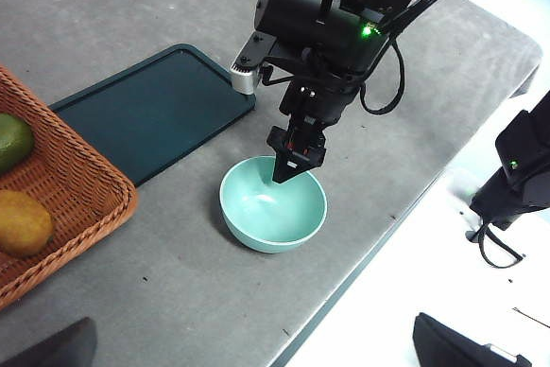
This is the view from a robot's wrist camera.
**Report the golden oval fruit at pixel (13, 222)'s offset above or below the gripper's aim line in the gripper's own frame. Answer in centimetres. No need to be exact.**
down 7 cm

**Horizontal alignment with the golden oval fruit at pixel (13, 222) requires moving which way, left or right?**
left

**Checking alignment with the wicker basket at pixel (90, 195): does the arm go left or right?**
left

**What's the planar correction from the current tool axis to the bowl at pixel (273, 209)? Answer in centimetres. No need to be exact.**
right 2 cm, down 9 cm

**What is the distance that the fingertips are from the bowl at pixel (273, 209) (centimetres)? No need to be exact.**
~40 cm

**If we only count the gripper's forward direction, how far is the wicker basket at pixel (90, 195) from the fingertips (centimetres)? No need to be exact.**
~34 cm

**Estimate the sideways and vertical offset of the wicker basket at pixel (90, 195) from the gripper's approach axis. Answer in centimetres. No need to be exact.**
left 18 cm, down 6 cm

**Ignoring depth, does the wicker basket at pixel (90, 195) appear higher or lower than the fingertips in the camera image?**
higher

